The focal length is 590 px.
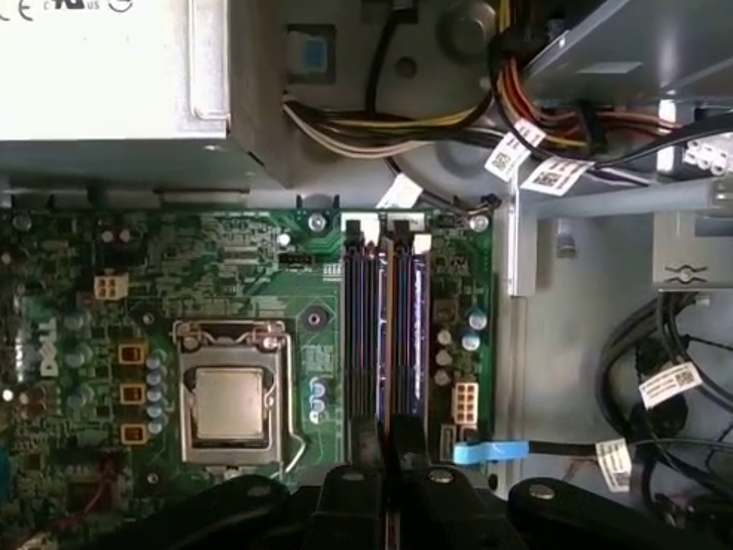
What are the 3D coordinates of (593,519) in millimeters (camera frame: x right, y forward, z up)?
(38, 100, -41)

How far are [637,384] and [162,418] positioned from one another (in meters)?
0.23

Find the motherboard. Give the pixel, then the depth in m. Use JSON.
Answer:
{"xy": [58, 272], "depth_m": 0.258}

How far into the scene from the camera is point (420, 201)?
0.877 feet

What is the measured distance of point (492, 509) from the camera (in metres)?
0.11

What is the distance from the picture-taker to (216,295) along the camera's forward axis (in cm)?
26.2

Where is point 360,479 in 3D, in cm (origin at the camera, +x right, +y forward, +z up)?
(-0.1, 11.9, -4.1)

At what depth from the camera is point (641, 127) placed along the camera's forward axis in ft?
0.88

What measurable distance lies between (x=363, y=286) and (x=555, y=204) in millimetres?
86

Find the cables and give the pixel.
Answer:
(608,372)

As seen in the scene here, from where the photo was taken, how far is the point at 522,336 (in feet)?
0.94

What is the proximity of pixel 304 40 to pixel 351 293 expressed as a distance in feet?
0.38

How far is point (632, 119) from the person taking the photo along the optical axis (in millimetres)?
266

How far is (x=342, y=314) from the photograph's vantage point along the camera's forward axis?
260 millimetres

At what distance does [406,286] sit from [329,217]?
46 mm

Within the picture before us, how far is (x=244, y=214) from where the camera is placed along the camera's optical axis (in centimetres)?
26.0

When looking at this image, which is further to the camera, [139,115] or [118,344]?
[118,344]

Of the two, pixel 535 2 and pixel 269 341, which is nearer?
pixel 535 2

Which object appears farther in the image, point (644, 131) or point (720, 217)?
point (644, 131)
